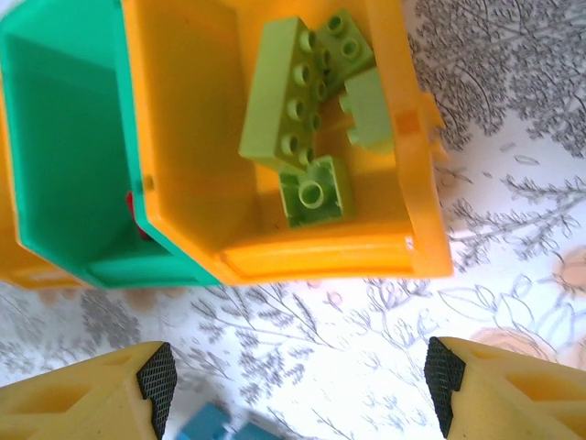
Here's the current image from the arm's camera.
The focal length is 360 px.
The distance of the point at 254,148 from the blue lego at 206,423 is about 19.5 cm.
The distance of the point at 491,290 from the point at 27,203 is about 26.7 cm.
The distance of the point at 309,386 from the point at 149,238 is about 15.0 cm.
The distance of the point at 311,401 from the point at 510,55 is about 21.3 cm.
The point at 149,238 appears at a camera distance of 26.0 cm.
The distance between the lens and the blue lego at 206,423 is 24.1 cm.
